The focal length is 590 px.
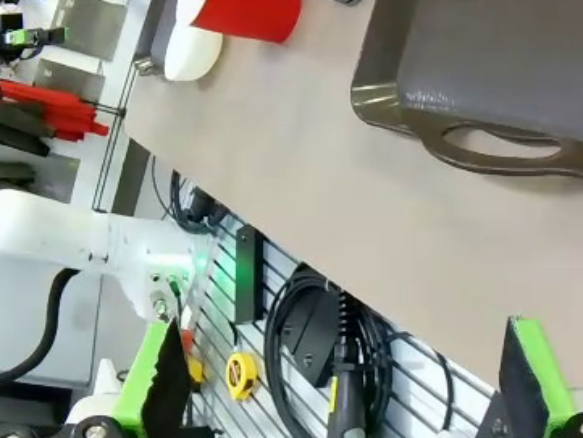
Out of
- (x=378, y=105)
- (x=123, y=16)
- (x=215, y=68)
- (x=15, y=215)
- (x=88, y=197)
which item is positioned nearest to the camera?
(x=378, y=105)

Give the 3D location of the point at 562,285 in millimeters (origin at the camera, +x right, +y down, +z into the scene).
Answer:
(139, 37, 280)

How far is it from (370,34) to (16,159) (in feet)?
13.24

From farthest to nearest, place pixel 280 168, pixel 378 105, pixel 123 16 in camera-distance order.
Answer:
pixel 123 16, pixel 280 168, pixel 378 105

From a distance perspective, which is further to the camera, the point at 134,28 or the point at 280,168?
the point at 134,28

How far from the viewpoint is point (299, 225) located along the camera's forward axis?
506 millimetres

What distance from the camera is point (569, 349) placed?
0.27 metres

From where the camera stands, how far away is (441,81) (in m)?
0.38

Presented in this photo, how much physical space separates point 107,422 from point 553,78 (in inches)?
11.53

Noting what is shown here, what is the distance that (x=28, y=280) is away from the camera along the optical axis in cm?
415.3

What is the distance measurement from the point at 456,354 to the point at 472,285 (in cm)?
4.3

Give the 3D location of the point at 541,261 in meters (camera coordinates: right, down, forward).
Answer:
(0.133, 0.024, 0.293)

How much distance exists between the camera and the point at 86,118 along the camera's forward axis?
3.90 m

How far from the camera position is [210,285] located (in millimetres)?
979

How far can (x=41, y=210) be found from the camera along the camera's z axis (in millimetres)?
883

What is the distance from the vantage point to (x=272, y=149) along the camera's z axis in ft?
1.88

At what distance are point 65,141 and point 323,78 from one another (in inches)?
153.16

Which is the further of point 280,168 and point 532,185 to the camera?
point 280,168

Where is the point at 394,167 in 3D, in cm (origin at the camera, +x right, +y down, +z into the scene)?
(7.3, -3.6, 41.0)

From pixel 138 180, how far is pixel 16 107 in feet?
3.61

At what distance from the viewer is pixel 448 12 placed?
0.38m

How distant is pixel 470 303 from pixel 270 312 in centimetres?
47.1

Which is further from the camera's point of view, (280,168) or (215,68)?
(215,68)
